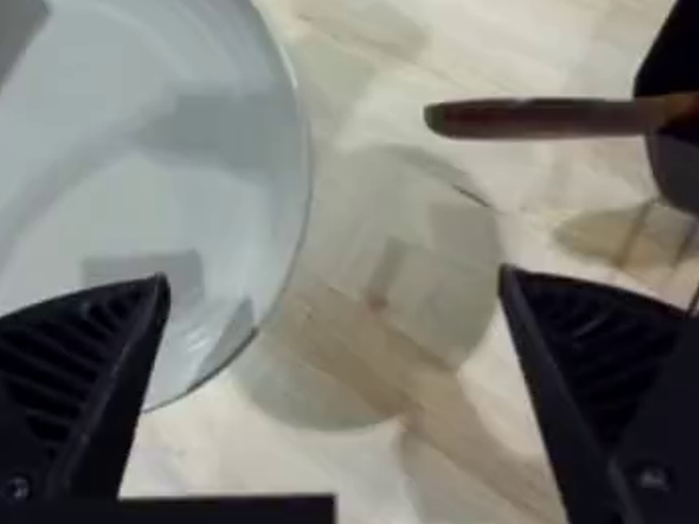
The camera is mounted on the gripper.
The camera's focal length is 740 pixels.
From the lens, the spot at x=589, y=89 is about 43.2 cm away.
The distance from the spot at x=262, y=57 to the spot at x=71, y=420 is 12.9 cm.
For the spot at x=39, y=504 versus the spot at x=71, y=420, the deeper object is the spot at x=71, y=420.
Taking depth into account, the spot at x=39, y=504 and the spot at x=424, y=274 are 34.6 cm apart.
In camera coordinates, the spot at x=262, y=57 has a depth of 22.3 cm.
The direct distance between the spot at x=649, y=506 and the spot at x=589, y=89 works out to 36.2 cm.
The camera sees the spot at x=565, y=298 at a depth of 16.7 cm.
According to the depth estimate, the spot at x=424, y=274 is 43.9 cm from the camera.
